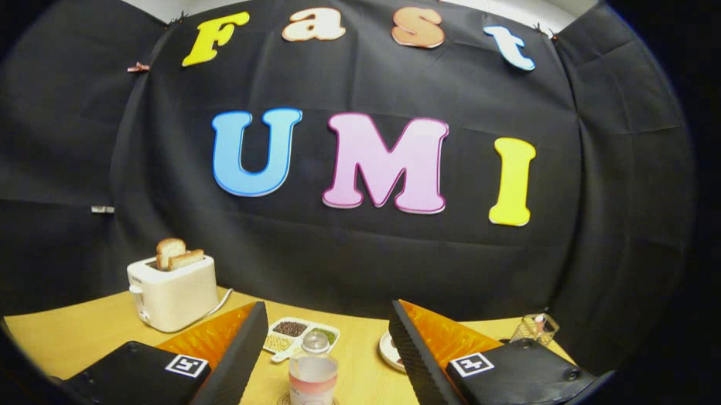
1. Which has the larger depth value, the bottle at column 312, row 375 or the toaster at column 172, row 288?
The toaster is deeper.
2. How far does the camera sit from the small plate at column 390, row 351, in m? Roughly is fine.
About 0.42 meters from the camera.
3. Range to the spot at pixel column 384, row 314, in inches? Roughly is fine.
Somewhere near 27 inches.
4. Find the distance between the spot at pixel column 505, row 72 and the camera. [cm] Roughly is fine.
I'd say 66 centimeters.
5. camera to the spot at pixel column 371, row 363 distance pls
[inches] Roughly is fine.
It's roughly 15 inches from the lens.
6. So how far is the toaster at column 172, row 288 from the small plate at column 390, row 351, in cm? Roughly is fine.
Around 45 centimeters.
